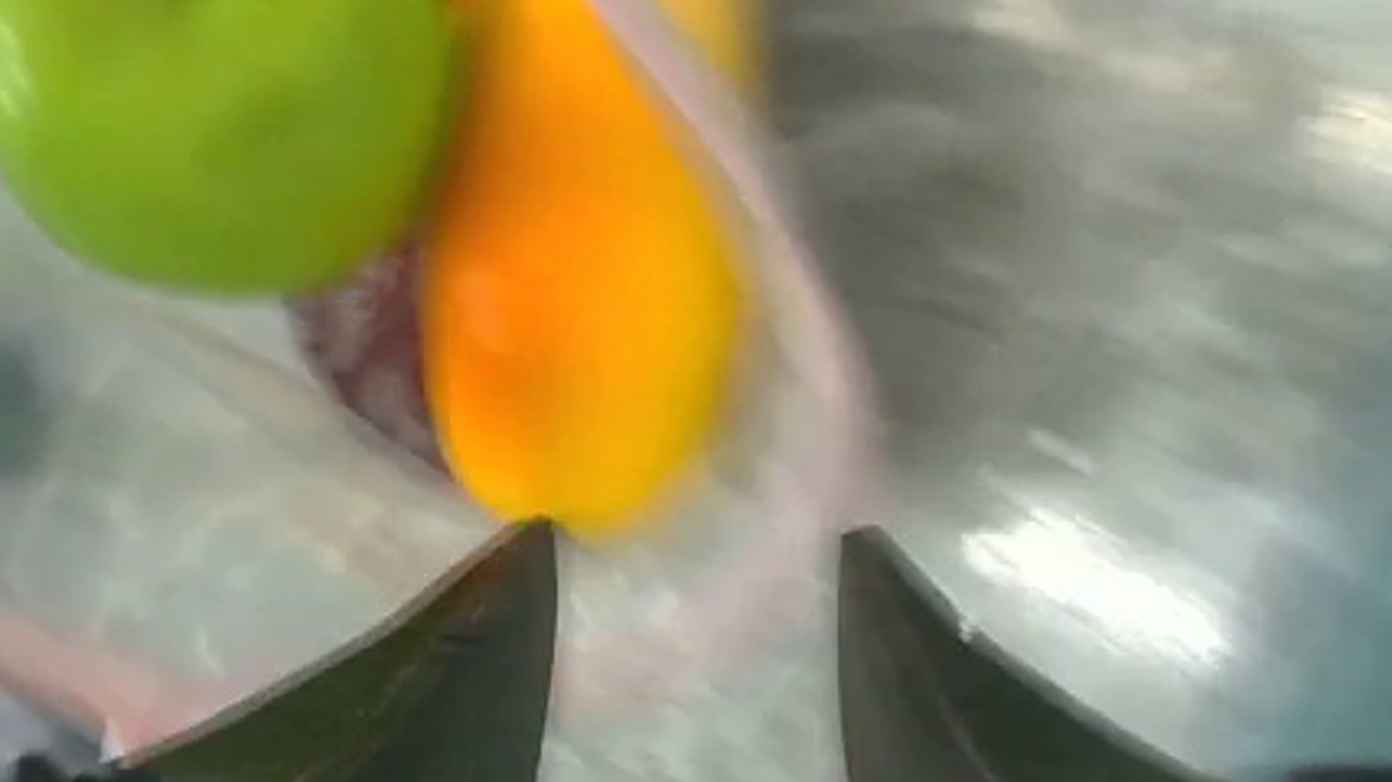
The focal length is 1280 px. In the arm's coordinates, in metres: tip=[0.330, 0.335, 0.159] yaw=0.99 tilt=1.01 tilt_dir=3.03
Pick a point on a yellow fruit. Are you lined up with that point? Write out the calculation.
Yellow fruit: pixel (585, 288)
Spot straight below the gripper: (1118, 479)
Gap right in the picture ≈ -0.058 m
Gap up in the picture ≈ 0.036 m
Picture right, in the arm's axes = (cos(yaw), sin(yaw)) = (cos(0.99), sin(0.99)) = (0.549, 0.836)
Picture up, in the arm's axes = (-sin(yaw), cos(yaw)) = (-0.836, 0.549)
Move = gap right × picture right + gap up × picture up = -0.058 × (0.549, 0.836) + 0.036 × (-0.836, 0.549) = (-0.062, -0.029) m
New position = tip + move = (0.330, 0.335) + (-0.062, -0.029) = (0.268, 0.306) m
Length of the move = √((-0.062)² + (-0.029)²) = 0.068 m
Lined up (within 0.02 m)? 0.068 ≥ 0.02, so no
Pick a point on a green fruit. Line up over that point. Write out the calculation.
Green fruit: pixel (207, 43)
Spot straight below the gripper: (1118, 479)
Gap right in the picture ≈ -0.086 m
Gap up in the picture ≈ 0.071 m
Picture right, in the arm's axes = (cos(yaw), sin(yaw)) = (cos(0.99), sin(0.99)) = (0.549, 0.836)
Picture up, in the arm's axes = (-sin(yaw), cos(yaw)) = (-0.836, 0.549)
Move = gap right × picture right + gap up × picture up = -0.086 × (0.549, 0.836) + 0.071 × (-0.836, 0.549) = (-0.107, -0.033) m
New position = tip + move = (0.330, 0.335) + (-0.107, -0.033) = (0.223, 0.302) m
Length of the move = √((-0.107)² + (-0.033)²) = 0.112 m
Lined up to begin with (within 0.02 m)? 0.112 ≥ 0.02, so no
